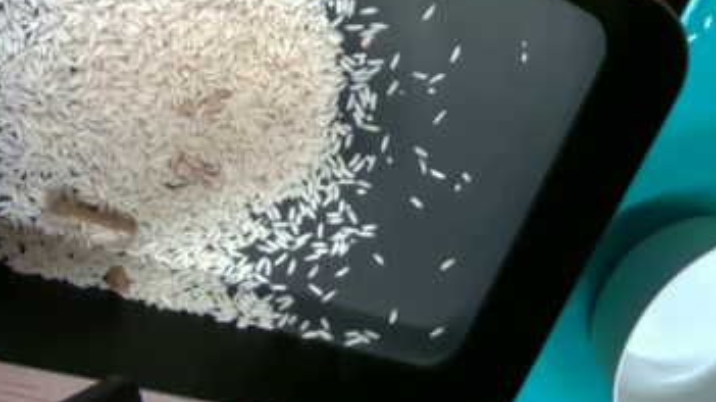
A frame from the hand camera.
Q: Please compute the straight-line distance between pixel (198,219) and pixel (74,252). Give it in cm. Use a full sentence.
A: As the crow flies, pixel (198,219) to pixel (74,252) is 4.4 cm.
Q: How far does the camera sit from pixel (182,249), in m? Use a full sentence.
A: Along the camera's viewing axis, pixel (182,249) is 0.259 m out.
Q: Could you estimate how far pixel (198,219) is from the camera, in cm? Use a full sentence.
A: Relative to the camera, pixel (198,219) sits at a depth of 25.5 cm.
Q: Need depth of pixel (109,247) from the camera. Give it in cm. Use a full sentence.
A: Pixel (109,247) sits 25.5 cm from the camera.
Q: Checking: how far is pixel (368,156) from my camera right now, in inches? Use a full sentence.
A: Pixel (368,156) appears at a camera distance of 10.1 in.
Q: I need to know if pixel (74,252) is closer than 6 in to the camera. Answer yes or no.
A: no
